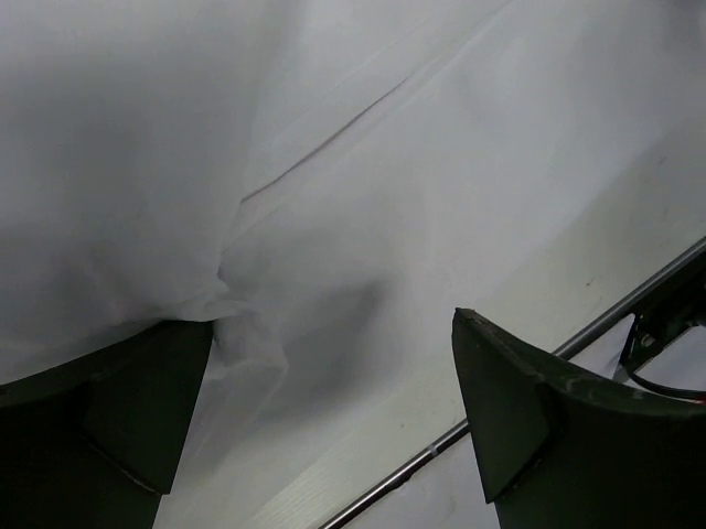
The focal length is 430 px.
depth offset the spot at <570, 266> relative to the spot at <97, 233>: 14.8 centimetres
depth of the spot at <242, 259>: 14.9 centimetres
further back: the spot at <666, 216> or the spot at <516, 344>: the spot at <666, 216>
the spot at <105, 39> distance from viewpoint: 10.7 centimetres
the spot at <103, 251> distance from lens: 12.0 centimetres
Euclidean the spot at <666, 216>–the spot at <516, 344>: 27.8 centimetres
